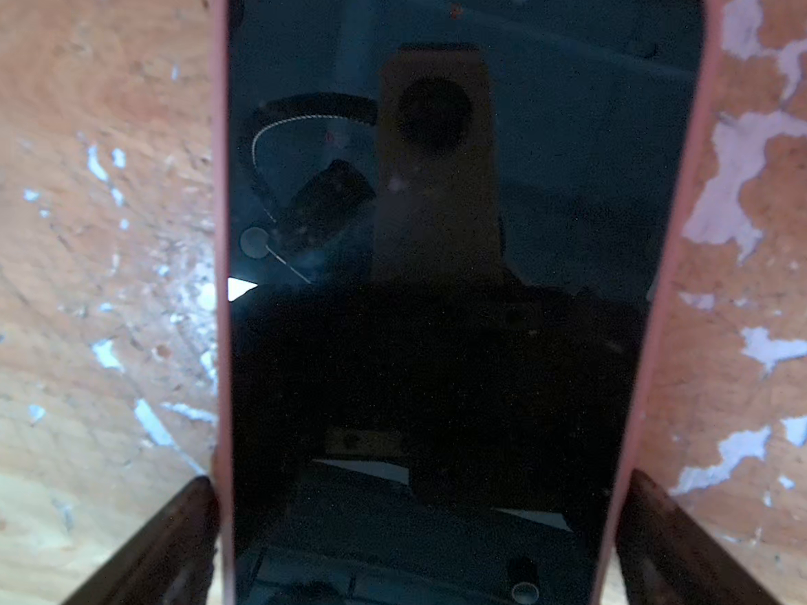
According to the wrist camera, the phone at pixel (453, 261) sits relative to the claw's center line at 4.6 centimetres up.
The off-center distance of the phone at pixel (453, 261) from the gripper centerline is 0.5 centimetres to the right.
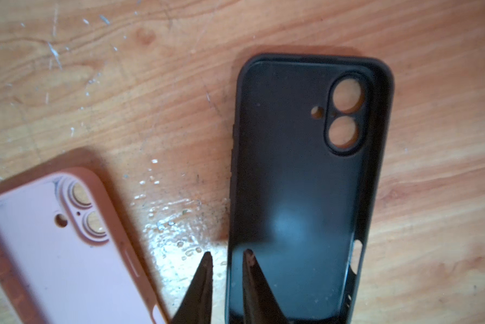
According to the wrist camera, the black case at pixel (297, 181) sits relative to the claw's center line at 3.0 centimetres up.
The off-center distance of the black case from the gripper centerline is 3.8 centimetres to the right.
